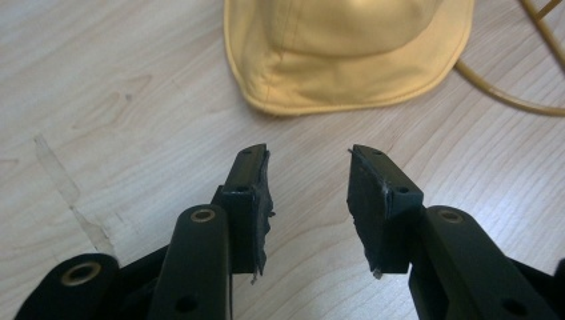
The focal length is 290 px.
> How much farther from the camera is the spot at [239, 38] than the yellow hat @ [347, 55]? Roughly is fine. Tell me briefly.
The gap is 43 mm.
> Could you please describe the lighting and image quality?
Fairly bright, slightly soft and grainy.
> Of the two, the spot at [361, 176] and the tabletop @ [121, 100], which one is farther back? Tell me briefly.
The tabletop @ [121, 100], I'd say.
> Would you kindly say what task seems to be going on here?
The gripper seems to be open and approaching the yellow hat, perhaps to pick it up or move it, though one photo can't confirm this.
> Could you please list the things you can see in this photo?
A yellow hat, a tan cord-like or rod-like item, and a black gripper are visible over a light wood-look surface.
> Camera distance of the spot at [376, 24]? Roughly is fine. Tell me briefly.
145 mm from the camera.
> What is the Euclidean distance between the yellow hat @ [347, 55] and the spot at [376, 24]? Roughly is fine. Tell me briefly.
Just about 21 mm.
